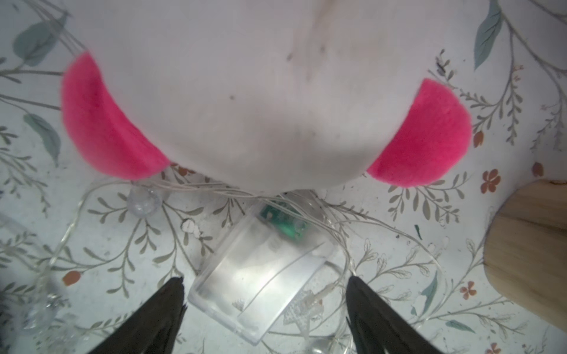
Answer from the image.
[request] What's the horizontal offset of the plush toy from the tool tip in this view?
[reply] right by 0.3 centimetres
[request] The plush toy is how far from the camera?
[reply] ~5.1 centimetres
